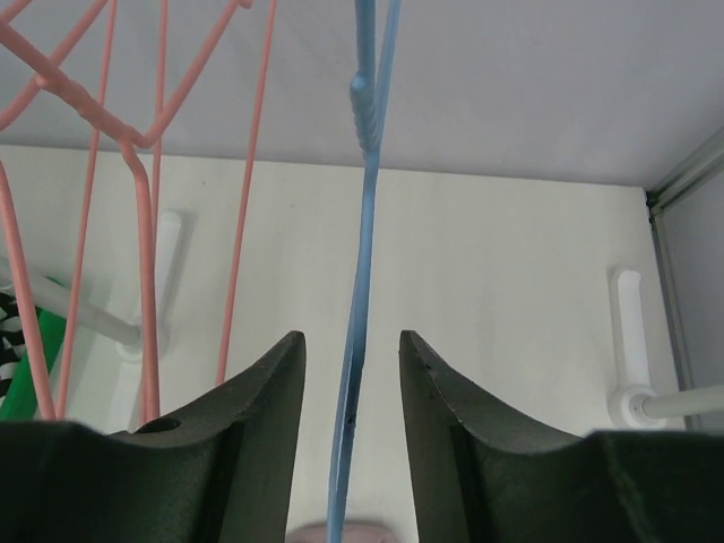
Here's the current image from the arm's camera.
Input: Can you tell how far point <398, 109> is from the camera (centimetres)? Number only.
Output: 56.4
Input: If I'm looking through this camera, how far away is point <111, 267> (centimetres)? Number only.
Output: 61.3
Input: depth of point <122, 23>
(Unit: centimetres) Number only.
Output: 47.6
Input: Looking at this photo, what's the depth of point <610, 92> (centimetres)? Number only.
Output: 51.3
Input: camera to point <671, 123> distance pls
(Unit: centimetres) Number only.
Output: 55.2
Input: How far are point <671, 123> and point <291, 417> from each other (centimetres)? Number only.
Output: 64.2
Input: Which sits closer to the camera, point <291, 417> or point <49, 351>, in this frame?
Output: point <291, 417>
Input: Point <610, 92> is how far from point <49, 351> (centimetres)? Number only.
Output: 74.7
